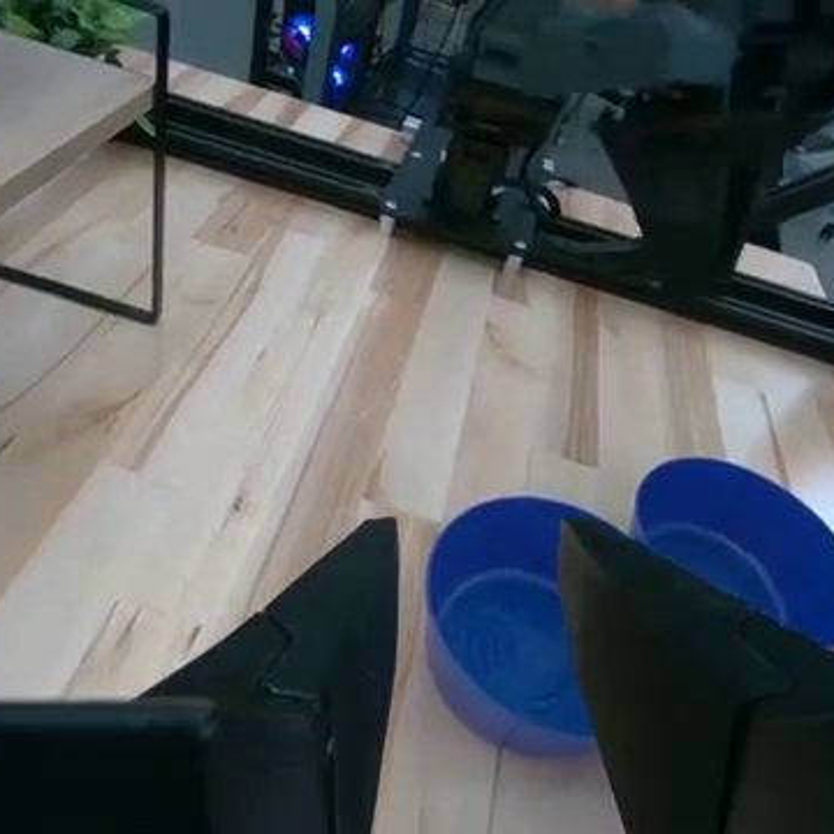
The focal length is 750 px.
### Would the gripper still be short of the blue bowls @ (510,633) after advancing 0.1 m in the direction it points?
yes

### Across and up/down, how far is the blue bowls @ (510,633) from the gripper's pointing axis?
Move the gripper 3.5 cm right and 16.6 cm down.

